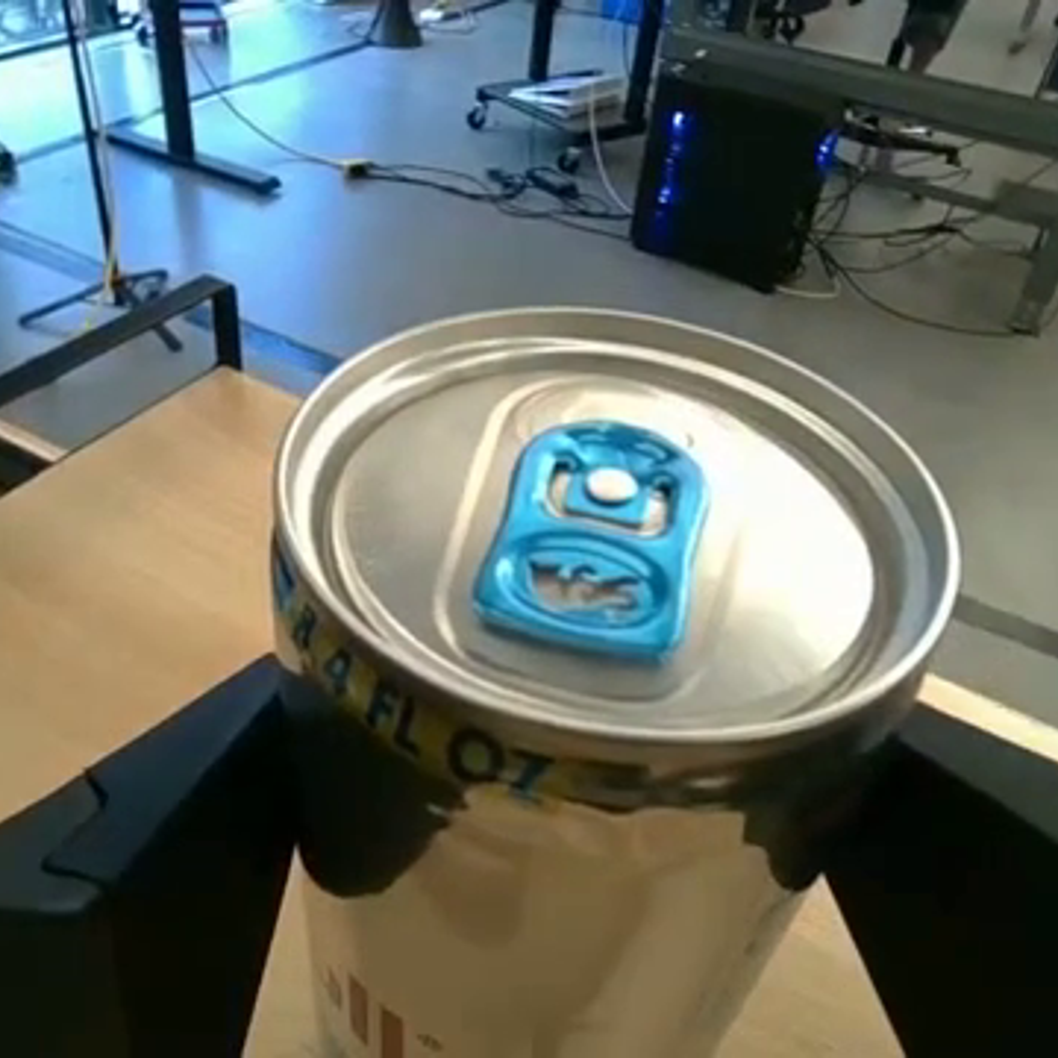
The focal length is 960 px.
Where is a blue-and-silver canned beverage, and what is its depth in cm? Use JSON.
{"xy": [615, 545], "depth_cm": 7.8}
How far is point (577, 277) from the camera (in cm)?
261.5
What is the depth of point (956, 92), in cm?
245.9
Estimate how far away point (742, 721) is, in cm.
6.7
